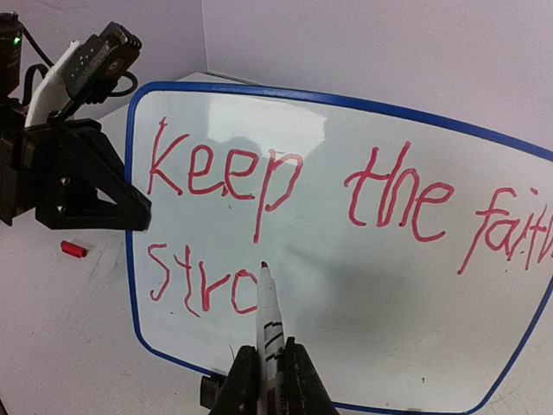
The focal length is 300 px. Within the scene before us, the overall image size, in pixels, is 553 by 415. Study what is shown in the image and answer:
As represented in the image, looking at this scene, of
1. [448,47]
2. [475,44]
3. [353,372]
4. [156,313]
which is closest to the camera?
[353,372]

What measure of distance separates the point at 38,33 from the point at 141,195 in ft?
1.781

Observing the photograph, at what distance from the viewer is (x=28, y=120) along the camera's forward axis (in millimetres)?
146

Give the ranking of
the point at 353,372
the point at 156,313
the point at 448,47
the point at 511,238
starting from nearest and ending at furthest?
the point at 511,238 < the point at 353,372 < the point at 156,313 < the point at 448,47

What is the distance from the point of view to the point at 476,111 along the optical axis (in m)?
0.431

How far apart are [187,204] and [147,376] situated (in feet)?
0.574

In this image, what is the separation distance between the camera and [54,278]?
293mm

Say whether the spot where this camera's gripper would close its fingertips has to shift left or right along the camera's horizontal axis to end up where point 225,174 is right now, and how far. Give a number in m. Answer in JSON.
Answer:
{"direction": "left", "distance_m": 0.026}

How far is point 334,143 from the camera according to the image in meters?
0.141

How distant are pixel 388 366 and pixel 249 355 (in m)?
0.138

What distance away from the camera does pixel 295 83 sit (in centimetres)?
65.2

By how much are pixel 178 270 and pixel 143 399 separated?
13.9 cm

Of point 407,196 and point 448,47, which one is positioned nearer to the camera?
point 407,196

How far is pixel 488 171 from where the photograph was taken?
128 mm

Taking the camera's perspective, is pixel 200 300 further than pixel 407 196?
Yes

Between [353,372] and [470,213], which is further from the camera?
[353,372]

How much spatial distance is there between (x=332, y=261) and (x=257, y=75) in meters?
0.661

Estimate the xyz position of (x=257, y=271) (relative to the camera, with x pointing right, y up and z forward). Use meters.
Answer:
(-0.007, -0.035, 0.172)

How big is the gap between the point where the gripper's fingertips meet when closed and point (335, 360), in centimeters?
10.5

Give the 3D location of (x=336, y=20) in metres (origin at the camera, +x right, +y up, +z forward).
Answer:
(0.133, 0.378, 0.500)

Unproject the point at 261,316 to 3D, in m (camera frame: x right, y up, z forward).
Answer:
(-0.003, -0.040, 0.109)

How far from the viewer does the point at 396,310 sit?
159mm

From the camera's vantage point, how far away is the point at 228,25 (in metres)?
0.663

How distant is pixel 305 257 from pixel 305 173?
0.046m

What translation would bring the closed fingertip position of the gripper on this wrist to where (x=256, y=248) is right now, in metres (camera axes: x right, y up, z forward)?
(-0.010, 0.030, 0.074)

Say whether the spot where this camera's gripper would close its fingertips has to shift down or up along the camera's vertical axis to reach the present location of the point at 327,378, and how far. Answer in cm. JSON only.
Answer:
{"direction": "down", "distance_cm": 6.6}

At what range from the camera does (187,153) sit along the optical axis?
16.2cm
